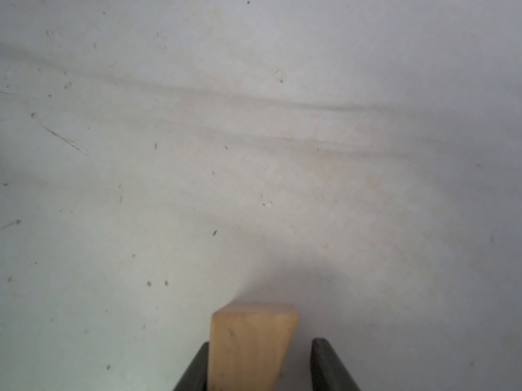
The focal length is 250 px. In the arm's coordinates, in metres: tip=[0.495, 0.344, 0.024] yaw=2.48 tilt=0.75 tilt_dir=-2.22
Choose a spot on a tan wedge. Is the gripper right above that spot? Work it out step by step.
Tan wedge: pixel (250, 361)
Where the gripper would land: (265, 356)
Offset right in the image ≈ -0.004 m
Offset up in the image ≈ 0.003 m
Image right, in the arm's axes = (cos(yaw), sin(yaw)) = (cos(2.48), sin(2.48)) = (-0.789, 0.614)
Image up, in the arm's axes = (-sin(yaw), cos(yaw)) = (-0.614, -0.789)
Move = offset right × image right + offset up × image up = -0.004 × (-0.789, 0.614) + 0.003 × (-0.614, -0.789) = (0.001, -0.005) m
Target = tip + move = (0.495, 0.344) + (0.001, -0.005) = (0.496, 0.339) m
Distance to move = √(0.001² + (-0.005)²) = 0.005 m
Lined up (within 0.02 m)? 0.005 < 0.02, so yes
